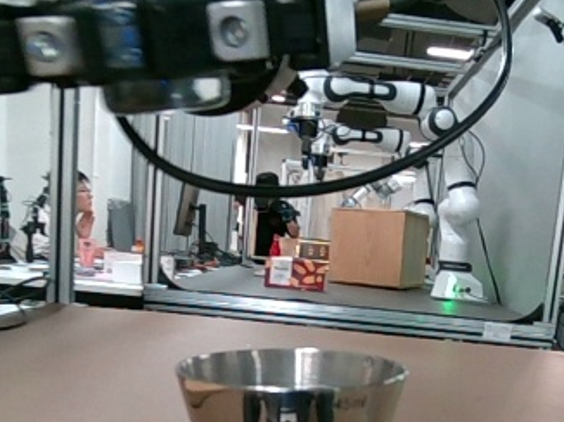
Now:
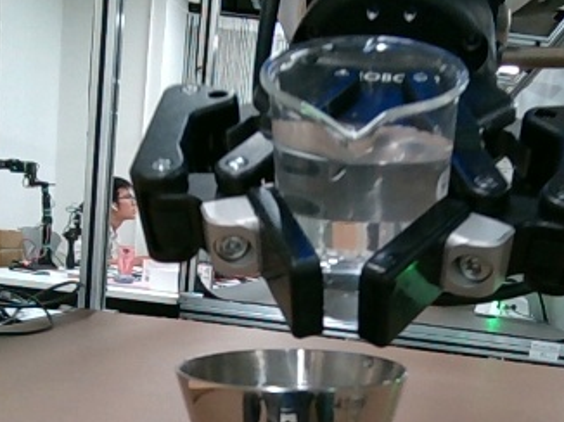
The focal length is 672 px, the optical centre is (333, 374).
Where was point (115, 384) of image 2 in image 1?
[96, 374]
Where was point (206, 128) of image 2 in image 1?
moved
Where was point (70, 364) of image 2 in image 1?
[50, 356]
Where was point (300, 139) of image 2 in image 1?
moved
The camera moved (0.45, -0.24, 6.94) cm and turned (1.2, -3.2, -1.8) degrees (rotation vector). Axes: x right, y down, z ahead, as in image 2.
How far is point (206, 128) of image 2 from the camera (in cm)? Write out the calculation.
Same point in image 1: it moved, so can't triangulate
Depth ≈ 24.5 cm
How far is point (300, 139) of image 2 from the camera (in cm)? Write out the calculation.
Same point in image 1: it moved, so can't triangulate
Depth ≈ 19.0 cm
